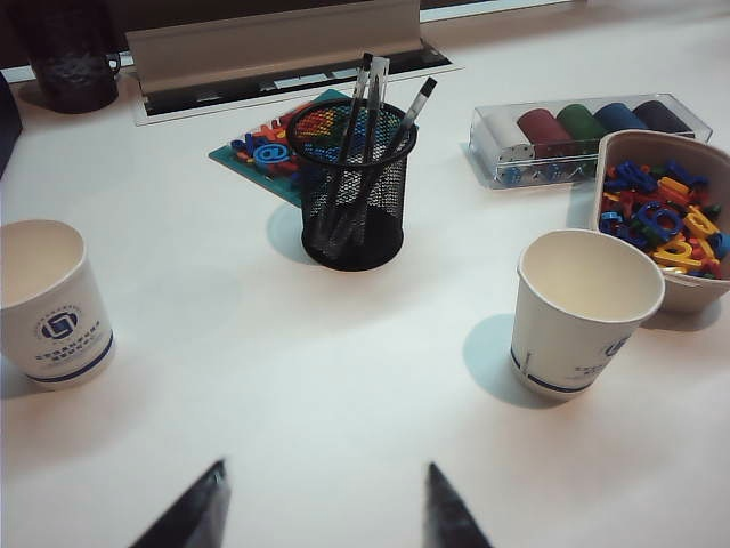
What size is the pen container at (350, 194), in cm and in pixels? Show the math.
True size ≈ 12.1 cm
Opposite edges: (335, 268), (355, 106)
Size in the image = √((355 - 335)² + (268 - 106)²) = 163 px
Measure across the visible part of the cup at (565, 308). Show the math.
True size ≈ 9.7 cm
Opposite edges: (515, 366), (624, 242)
Size in the image = √((624 - 515)² + (366 - 242)²) = 165 px
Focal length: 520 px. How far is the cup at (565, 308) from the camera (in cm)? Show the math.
Distance = focal length × true size / size in the image = 520 × 9.7 / 165 = 30.6 cm
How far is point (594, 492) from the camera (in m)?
0.282
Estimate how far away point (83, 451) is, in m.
0.295
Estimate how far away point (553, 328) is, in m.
0.273
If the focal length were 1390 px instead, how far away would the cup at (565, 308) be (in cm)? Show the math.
Distance = focal length × true size / size in the image = 1390 × 9.7 / 165 = 81.7 cm
